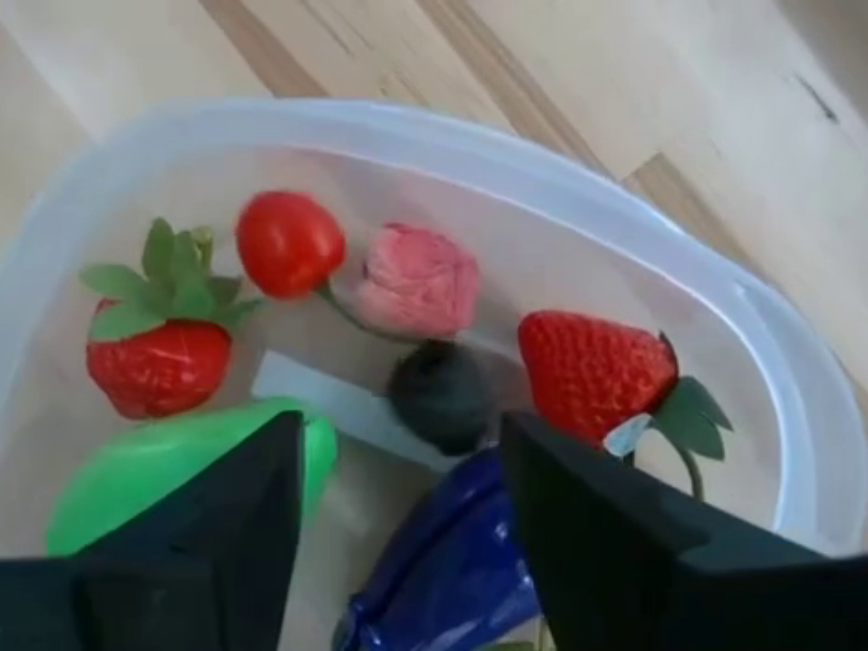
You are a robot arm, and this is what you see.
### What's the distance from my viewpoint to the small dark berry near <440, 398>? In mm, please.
That's 141 millimetres.

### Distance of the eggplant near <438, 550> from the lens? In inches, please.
Somewhere near 5.0 inches.

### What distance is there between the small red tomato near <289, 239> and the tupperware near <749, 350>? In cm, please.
roughly 11.7 centimetres

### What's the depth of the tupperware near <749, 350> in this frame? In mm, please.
149 millimetres.

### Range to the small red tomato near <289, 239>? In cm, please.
I'd say 12.9 centimetres.

